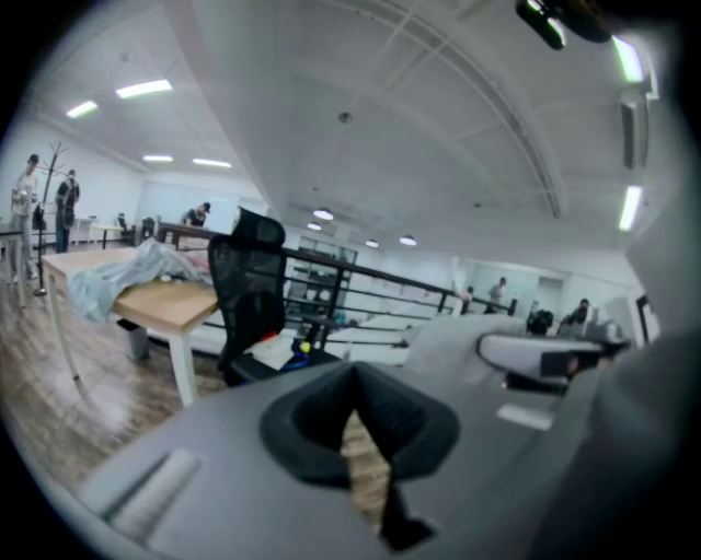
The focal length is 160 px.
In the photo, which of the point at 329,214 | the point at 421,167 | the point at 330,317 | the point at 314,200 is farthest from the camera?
the point at 314,200

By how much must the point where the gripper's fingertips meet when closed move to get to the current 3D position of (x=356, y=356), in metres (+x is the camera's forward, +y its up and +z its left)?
(1.471, -0.700, -0.030)

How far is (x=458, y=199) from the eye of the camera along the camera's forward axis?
3.40m

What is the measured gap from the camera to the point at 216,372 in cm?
95.1

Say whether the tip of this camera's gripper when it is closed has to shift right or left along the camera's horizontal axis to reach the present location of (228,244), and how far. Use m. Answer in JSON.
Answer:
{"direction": "left", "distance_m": 0.517}

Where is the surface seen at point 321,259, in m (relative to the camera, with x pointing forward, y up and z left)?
(1.306, 0.176, 0.251)

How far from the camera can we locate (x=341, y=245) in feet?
22.98

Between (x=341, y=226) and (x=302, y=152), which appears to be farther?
(x=341, y=226)

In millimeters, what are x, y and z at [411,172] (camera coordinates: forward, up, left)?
(3119, 2402, -1280)

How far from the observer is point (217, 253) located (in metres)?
0.53

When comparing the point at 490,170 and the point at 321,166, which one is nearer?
the point at 490,170

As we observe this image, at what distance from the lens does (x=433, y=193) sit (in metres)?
3.54

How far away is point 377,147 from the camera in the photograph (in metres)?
2.65

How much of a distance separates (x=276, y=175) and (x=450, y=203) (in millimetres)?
4203

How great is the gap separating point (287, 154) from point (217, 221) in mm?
3027

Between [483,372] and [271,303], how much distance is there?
3.047 feet

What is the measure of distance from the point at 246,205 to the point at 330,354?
5.23 metres

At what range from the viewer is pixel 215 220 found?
12.658 ft

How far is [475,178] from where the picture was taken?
8.629 feet

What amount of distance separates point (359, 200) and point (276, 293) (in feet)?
15.29

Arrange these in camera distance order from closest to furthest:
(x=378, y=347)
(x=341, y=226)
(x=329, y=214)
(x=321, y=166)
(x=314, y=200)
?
(x=378, y=347) < (x=321, y=166) < (x=329, y=214) < (x=314, y=200) < (x=341, y=226)

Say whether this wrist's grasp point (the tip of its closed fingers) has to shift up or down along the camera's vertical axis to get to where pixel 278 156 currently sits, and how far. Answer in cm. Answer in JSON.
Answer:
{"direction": "up", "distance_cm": 239.3}

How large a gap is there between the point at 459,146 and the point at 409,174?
1266mm

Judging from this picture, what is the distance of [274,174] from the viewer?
2.87 m

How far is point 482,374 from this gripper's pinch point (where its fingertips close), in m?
0.12

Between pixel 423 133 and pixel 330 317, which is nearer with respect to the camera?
pixel 330 317

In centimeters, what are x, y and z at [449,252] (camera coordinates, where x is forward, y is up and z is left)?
(532.3, 104.8, -343.1)
